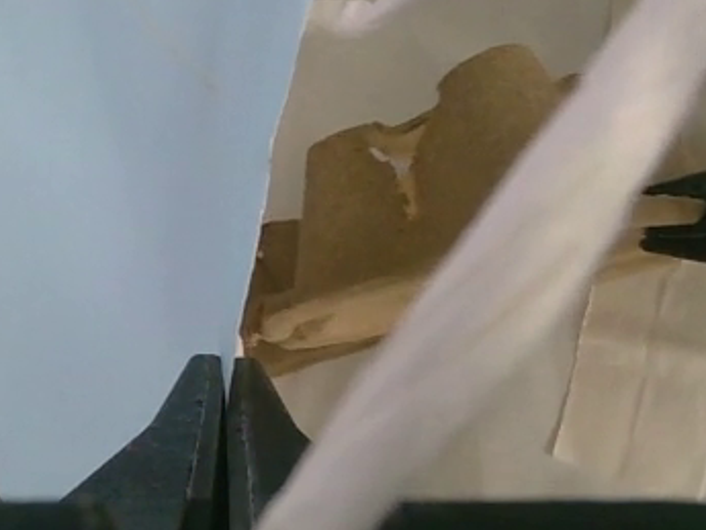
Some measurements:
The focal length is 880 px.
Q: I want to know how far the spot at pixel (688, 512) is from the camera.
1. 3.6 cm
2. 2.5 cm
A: 1.
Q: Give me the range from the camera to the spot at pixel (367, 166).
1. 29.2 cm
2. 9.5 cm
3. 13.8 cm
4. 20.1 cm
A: 4.
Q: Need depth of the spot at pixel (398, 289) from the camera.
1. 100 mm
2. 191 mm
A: 2.
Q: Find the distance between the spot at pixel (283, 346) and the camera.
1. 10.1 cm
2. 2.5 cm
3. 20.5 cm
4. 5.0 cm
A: 3.
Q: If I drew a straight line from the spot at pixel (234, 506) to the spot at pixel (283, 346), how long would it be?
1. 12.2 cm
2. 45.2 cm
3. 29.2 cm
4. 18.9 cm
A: 1.
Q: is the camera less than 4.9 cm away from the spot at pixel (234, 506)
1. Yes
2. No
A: 2.
